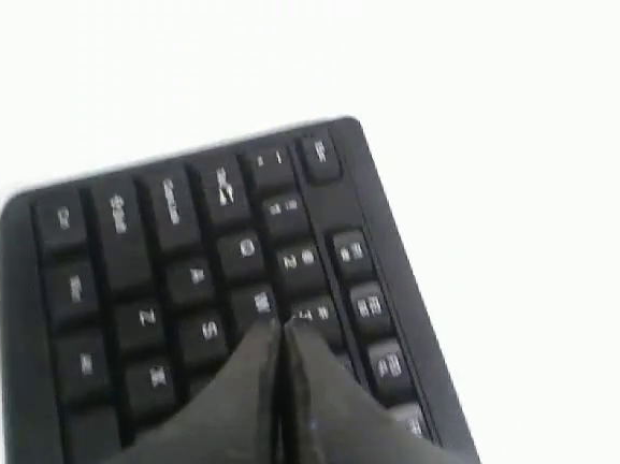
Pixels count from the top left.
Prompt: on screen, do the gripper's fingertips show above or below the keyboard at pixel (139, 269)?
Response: below

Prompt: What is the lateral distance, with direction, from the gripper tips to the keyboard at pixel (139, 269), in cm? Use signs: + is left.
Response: +5

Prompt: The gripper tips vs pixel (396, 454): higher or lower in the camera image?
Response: higher

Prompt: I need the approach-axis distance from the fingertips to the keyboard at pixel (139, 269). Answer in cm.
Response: 6

